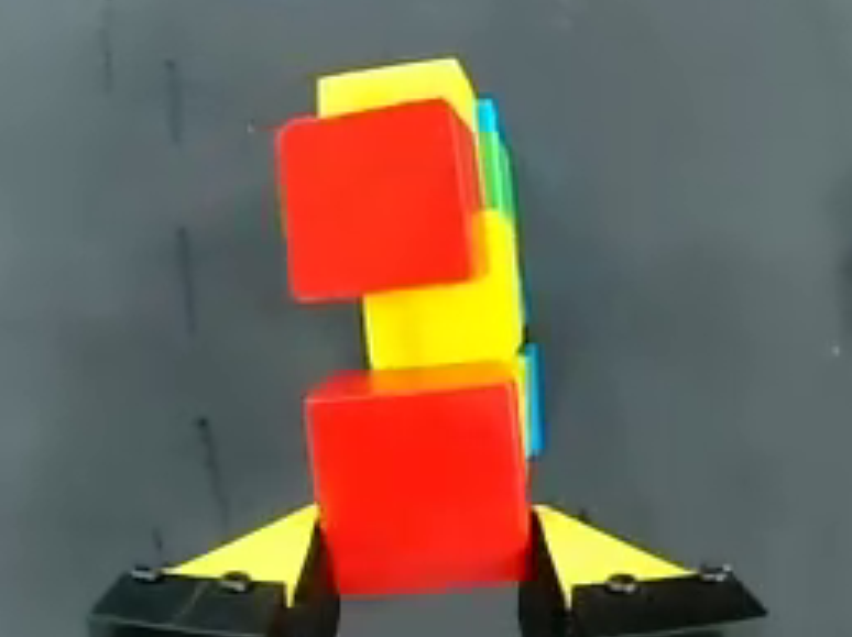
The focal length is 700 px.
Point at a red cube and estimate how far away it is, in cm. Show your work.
Position in the image: (417, 480)
Edges: (314, 490), (525, 472)
Span in pixels = sqrt((525 - 314)**2 + (490 - 472)**2) = 212 px
Physical span ~ 3.2 cm
Depth = focal length * physical span / span in pixels = 700 * 3.2 / 212 = 10.6 cm
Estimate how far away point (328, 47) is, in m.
0.238
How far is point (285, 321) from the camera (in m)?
0.237
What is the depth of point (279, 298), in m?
0.238
